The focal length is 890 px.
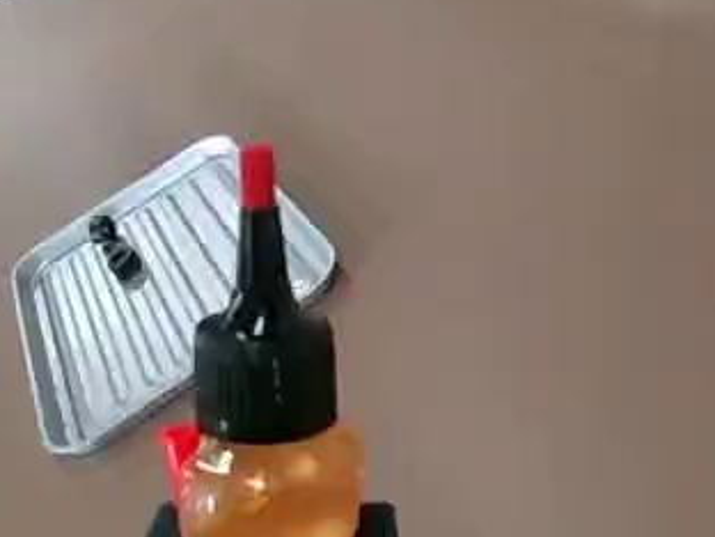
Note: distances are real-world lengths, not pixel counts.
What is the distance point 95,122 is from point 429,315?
1.766 feet

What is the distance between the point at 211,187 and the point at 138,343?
6.11 inches

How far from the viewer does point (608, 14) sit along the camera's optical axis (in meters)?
0.611

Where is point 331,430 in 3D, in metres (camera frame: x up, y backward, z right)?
(-0.024, -0.132, -0.004)

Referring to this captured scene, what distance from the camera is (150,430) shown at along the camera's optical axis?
488 millimetres

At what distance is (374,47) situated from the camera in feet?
2.406

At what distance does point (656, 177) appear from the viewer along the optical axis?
0.470m

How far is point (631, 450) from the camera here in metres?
0.358

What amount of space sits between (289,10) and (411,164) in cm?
37.4

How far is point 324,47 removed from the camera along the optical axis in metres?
0.777

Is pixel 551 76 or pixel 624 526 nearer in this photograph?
pixel 624 526

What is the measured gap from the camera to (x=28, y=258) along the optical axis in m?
0.674

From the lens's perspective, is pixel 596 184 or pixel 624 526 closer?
pixel 624 526

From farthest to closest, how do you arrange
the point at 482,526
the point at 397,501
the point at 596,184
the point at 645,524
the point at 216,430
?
the point at 596,184 > the point at 397,501 > the point at 482,526 > the point at 645,524 > the point at 216,430

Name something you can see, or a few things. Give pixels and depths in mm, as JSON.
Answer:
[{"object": "tray", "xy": [88, 343], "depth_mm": 571}, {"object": "bottle", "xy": [262, 489], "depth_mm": 124}]

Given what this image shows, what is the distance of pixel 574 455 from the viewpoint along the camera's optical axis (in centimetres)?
36.8

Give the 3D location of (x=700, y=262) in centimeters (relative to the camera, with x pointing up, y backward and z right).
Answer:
(0.3, -41.6, 15.9)

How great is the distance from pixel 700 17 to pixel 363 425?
34.7cm
